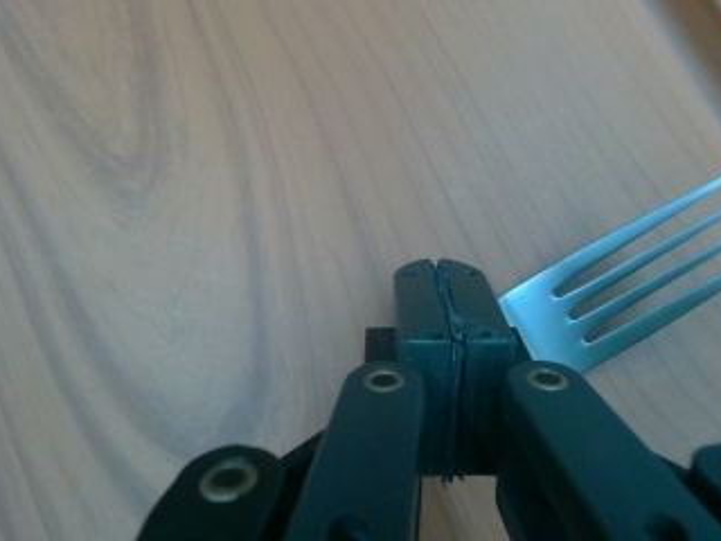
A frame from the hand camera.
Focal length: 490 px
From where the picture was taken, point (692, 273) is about 111 millimeters away.
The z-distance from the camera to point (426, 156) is 123 millimeters.
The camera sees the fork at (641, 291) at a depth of 109 millimeters.
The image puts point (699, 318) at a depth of 108 millimeters.
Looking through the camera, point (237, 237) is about 121 millimeters away.
